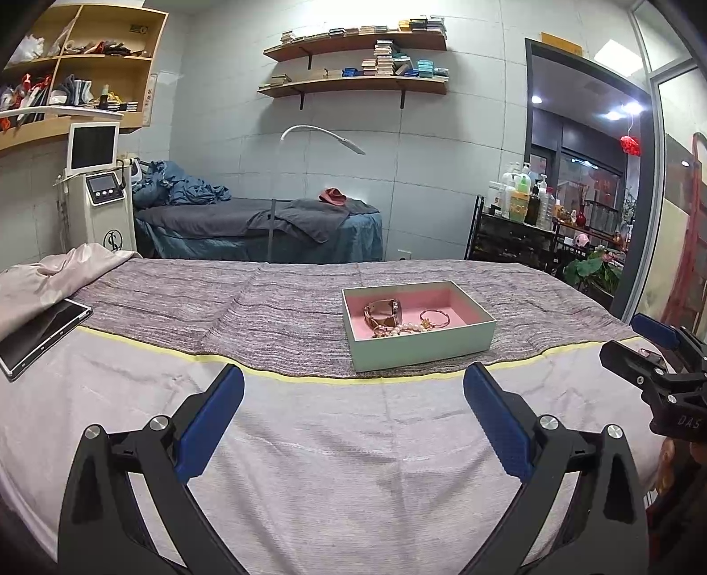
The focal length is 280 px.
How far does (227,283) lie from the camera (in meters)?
0.534

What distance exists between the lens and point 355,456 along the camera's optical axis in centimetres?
21.1

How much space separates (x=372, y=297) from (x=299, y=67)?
1867 millimetres

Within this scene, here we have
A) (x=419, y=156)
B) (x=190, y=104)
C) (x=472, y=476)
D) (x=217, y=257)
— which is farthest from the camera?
(x=190, y=104)

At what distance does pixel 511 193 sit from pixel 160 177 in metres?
2.055

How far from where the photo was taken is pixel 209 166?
198.0 centimetres

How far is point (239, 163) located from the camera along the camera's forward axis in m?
1.860

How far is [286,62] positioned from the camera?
4.718ft

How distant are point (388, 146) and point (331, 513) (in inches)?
65.13

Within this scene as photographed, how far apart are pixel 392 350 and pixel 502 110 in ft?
5.074

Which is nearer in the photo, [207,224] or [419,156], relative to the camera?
[207,224]

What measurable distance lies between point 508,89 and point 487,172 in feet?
1.815

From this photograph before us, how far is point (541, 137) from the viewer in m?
3.275

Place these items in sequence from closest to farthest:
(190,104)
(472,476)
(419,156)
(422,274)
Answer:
(472,476) → (422,274) → (419,156) → (190,104)

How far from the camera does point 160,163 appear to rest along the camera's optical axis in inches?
57.53

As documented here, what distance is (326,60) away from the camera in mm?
1348

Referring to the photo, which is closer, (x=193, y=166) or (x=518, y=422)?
(x=518, y=422)

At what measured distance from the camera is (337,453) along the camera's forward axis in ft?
0.696

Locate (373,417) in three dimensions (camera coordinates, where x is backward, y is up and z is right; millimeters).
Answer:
(-258, -133, 21)

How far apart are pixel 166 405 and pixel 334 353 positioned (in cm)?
23.1

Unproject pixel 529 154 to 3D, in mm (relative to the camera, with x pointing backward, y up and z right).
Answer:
(-1165, 735, 982)

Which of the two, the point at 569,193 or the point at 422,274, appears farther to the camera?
the point at 569,193

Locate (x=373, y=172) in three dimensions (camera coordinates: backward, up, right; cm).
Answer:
(-155.0, 69.0, 12.0)
